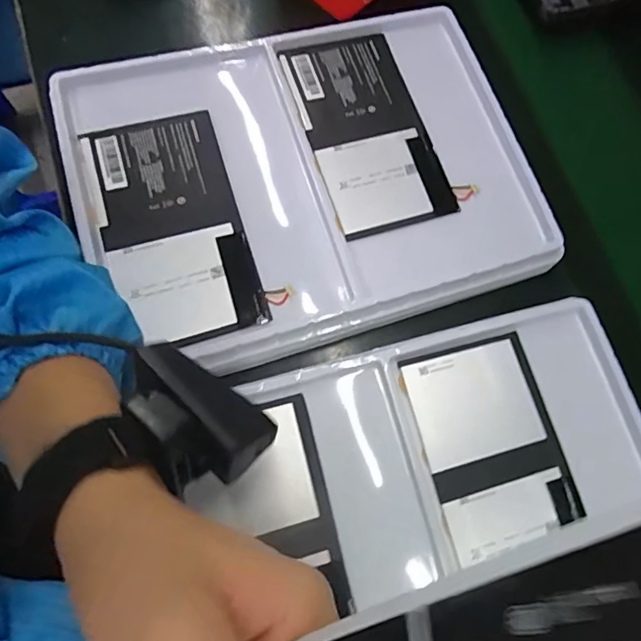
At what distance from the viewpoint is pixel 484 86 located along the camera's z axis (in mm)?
380

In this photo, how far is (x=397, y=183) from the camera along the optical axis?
364 millimetres

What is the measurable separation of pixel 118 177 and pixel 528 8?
396 mm

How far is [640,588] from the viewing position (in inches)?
3.18

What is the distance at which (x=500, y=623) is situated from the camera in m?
0.101

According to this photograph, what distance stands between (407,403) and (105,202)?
251 mm

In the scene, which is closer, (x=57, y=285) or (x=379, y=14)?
(x=57, y=285)

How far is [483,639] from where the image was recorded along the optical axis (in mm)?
103

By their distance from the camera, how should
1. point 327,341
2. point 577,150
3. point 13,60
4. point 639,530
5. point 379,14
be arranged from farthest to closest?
1. point 13,60
2. point 577,150
3. point 379,14
4. point 327,341
5. point 639,530

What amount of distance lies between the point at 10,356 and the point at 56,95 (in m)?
0.229

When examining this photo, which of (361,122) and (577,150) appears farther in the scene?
(577,150)

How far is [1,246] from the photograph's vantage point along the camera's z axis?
0.292 m

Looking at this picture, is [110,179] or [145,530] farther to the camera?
[110,179]

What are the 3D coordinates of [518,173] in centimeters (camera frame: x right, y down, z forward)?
(16.1, -11.6, 36.5)

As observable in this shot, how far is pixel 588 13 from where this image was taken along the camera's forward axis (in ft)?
1.435

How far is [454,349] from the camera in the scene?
1.075 feet

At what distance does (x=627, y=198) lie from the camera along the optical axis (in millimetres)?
526

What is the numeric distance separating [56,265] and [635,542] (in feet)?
0.939

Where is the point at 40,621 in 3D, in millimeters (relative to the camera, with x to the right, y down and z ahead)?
(-180, 201, 354)

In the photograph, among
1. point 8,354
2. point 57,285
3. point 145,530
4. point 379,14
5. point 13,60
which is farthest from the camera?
point 13,60

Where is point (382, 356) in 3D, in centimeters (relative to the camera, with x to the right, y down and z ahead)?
(4.6, 2.5, 32.6)

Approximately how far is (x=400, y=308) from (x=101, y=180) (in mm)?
228

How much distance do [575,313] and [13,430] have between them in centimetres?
34.4
